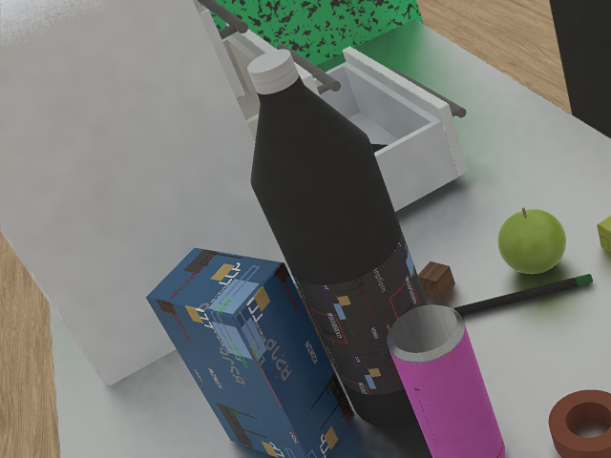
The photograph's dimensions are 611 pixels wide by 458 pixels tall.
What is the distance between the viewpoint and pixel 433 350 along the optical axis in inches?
21.48

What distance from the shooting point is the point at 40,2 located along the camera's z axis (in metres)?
0.681

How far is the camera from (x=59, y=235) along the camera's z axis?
30.29 inches

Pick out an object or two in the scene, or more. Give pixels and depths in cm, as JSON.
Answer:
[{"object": "bottle", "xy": [335, 234], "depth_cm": 57.6}, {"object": "box", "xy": [253, 352], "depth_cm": 60.3}]

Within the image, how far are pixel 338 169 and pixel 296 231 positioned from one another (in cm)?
5.4

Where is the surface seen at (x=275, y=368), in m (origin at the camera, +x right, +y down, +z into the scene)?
(-0.022, 0.102, 0.623)

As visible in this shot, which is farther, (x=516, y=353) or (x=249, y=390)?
(x=516, y=353)

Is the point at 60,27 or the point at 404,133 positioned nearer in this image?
the point at 60,27

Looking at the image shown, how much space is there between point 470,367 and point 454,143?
386 millimetres

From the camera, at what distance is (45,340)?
249.6cm

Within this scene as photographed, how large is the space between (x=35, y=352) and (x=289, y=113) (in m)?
2.102

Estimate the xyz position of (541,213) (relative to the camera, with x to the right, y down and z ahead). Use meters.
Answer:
(0.209, -0.014, 0.753)

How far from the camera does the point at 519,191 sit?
87.9cm

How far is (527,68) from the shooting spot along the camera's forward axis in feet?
9.189

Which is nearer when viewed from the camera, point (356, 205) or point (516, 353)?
point (356, 205)

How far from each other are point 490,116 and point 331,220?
1.669 feet

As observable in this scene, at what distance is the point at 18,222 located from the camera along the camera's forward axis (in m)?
0.750

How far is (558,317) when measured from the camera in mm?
718
